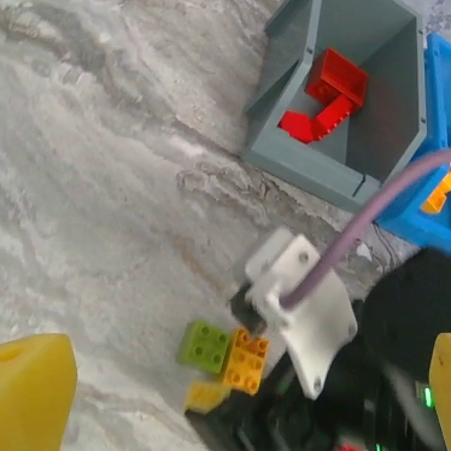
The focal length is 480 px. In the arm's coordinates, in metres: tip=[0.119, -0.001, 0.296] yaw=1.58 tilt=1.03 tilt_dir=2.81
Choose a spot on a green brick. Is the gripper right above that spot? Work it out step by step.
Green brick: pixel (204, 344)
Where the gripper would land: (42, 412)
Gap right in the picture ≈ 0.107 m
Gap up in the picture ≈ 0.052 m
Picture right, in the arm's axes = (cos(yaw), sin(yaw)) = (cos(1.58), sin(1.58)) = (-0.009, 1.000)
Picture up, in the arm's axes = (-sin(yaw), cos(yaw)) = (-1.000, -0.009)
Move = gap right × picture right + gap up × picture up = 0.107 × (-0.009, 1.000) + 0.052 × (-1.000, -0.009) = (-0.053, 0.107) m
New position = tip + move = (0.119, -0.001) + (-0.053, 0.107) = (0.066, 0.106) m
Distance to move = √((-0.053)² + 0.107²) = 0.119 m
Lined up (within 0.02 m)? 0.119 ≥ 0.02, so no
